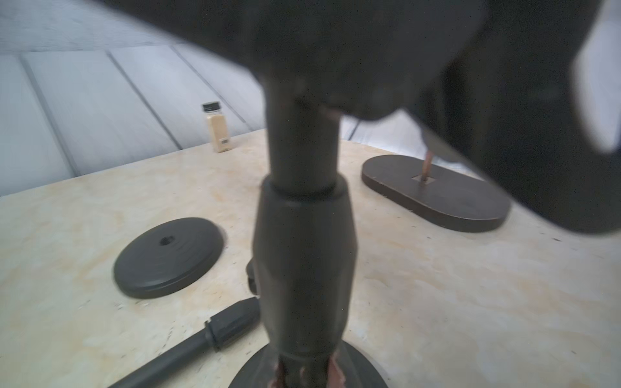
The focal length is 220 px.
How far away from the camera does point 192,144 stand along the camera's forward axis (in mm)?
626

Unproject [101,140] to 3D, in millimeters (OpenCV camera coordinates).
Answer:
(-471, -142, 499)

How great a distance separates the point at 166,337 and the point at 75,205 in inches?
13.87

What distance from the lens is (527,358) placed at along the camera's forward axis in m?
0.153

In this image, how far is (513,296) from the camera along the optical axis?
0.623 ft

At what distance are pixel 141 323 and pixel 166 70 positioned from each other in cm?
57.0

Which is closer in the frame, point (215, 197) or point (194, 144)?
point (215, 197)

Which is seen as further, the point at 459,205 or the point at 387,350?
the point at 459,205

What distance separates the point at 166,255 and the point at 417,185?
334mm

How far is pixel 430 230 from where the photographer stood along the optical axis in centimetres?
26.4

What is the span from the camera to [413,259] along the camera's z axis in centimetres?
23.0

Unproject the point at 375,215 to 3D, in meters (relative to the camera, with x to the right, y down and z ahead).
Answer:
(0.095, 0.011, 0.297)

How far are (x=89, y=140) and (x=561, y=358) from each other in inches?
30.68

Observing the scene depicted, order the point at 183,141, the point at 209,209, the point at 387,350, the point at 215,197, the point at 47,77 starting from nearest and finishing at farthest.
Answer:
1. the point at 387,350
2. the point at 209,209
3. the point at 215,197
4. the point at 47,77
5. the point at 183,141

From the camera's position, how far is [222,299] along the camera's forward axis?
20.7 centimetres

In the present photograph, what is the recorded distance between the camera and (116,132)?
0.512m

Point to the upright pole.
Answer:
(302, 234)

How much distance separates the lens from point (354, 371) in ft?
0.224
